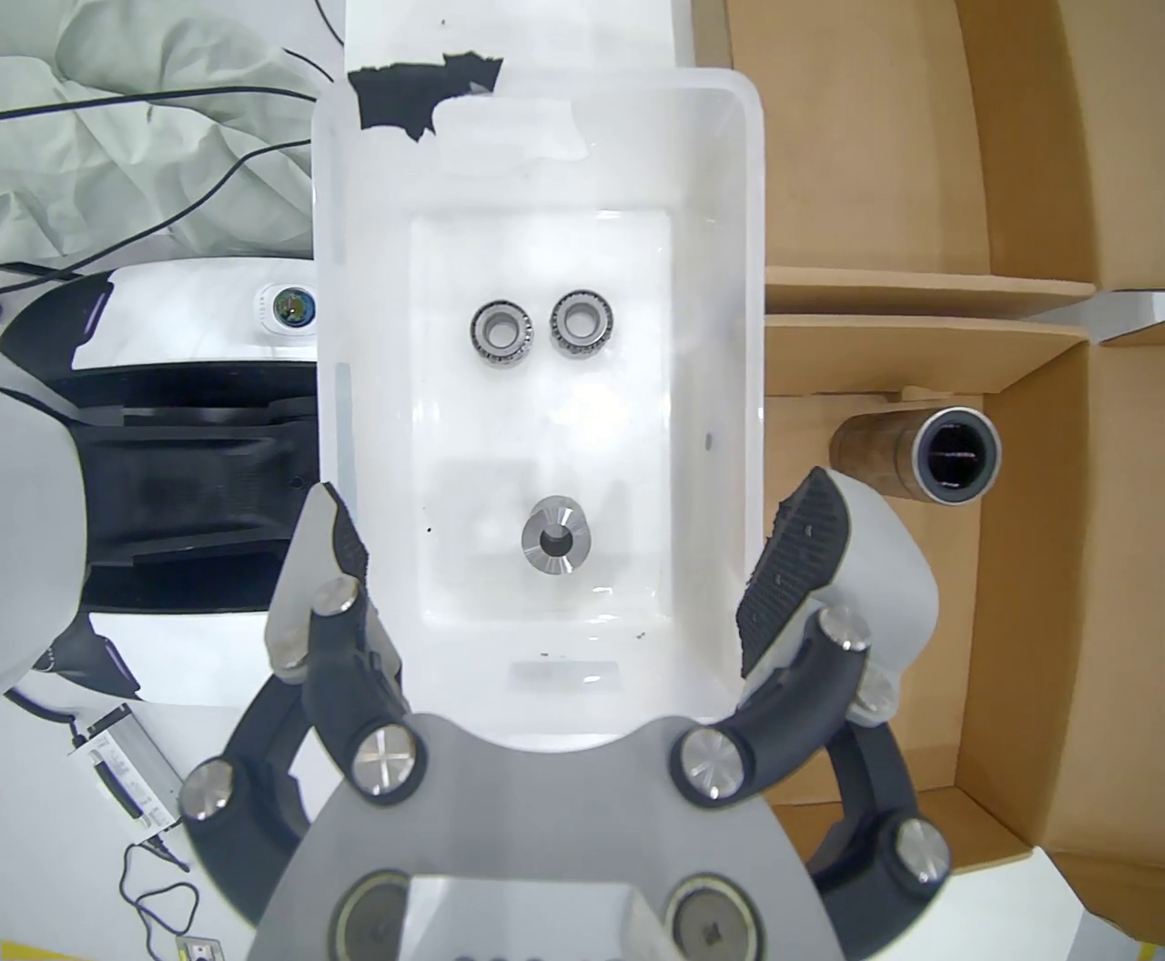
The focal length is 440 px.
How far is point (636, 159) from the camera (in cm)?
23.1
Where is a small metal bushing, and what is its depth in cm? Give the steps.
Location: (580, 318)
Edges: (582, 290), (582, 355)
Size in the image = 355 - 290 = 65 px
Real size: about 3.9 cm
Depth = focal length * real size / size in the image = 440 * 3.9 / 65 = 26.4 cm
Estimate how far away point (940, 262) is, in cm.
26.9
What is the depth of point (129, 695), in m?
0.524
